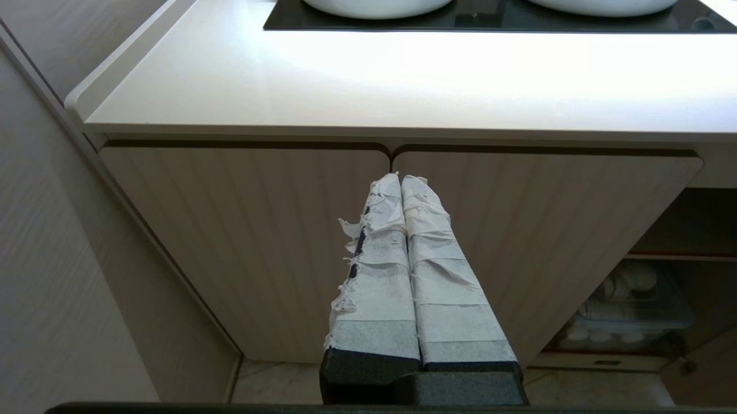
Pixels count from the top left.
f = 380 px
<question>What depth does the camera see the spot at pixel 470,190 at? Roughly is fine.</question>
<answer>0.55 m</answer>
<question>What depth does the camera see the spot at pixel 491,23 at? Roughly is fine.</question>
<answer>0.67 m</answer>
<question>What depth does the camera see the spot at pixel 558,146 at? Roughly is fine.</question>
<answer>0.50 m</answer>
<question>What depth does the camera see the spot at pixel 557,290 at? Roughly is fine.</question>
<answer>0.75 m</answer>
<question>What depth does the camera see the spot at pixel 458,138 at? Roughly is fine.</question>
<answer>0.50 m</answer>
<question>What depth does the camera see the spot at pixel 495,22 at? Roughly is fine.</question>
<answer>0.68 m</answer>
